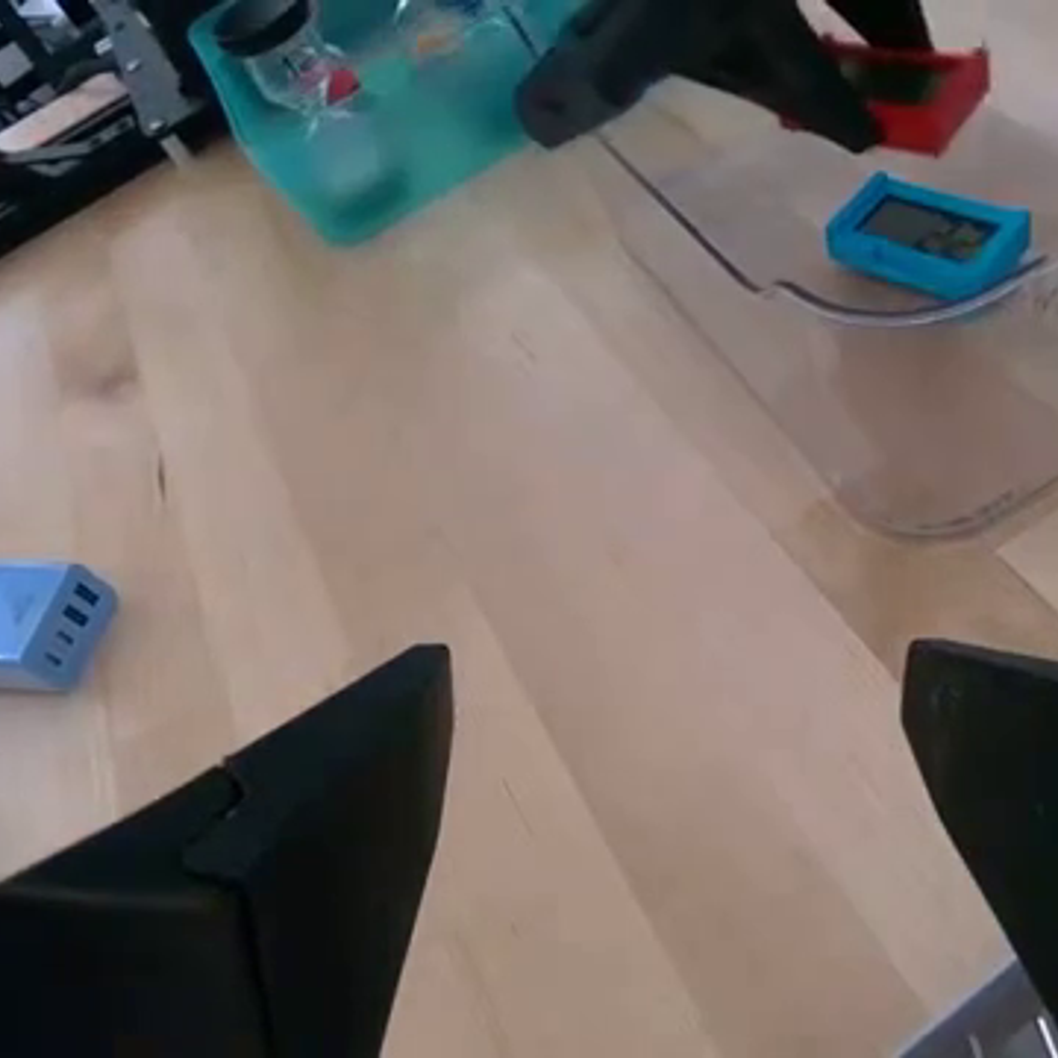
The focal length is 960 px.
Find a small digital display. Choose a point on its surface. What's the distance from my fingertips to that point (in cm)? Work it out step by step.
Where the fingertips would meet: pixel (695, 686), depth ~ 10.9 cm
Small digital display: pixel (903, 221), depth ~ 35.2 cm
Ahead = object depth - fingertip depth = 35.2 - 10.9 = 24.3 cm
Right of the fingertips ~ 10.0 cm
Down from the fingertips ~ -12.9 cm
Straight-line distance = sqrt(ahead**2 + right**2 + down**2) = sqrt(24.3**2 + 10.0**2 + (-12.9)**2) = 29.3 cm
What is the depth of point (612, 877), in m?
0.26
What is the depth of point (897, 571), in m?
0.29
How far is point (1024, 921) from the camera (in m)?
0.09
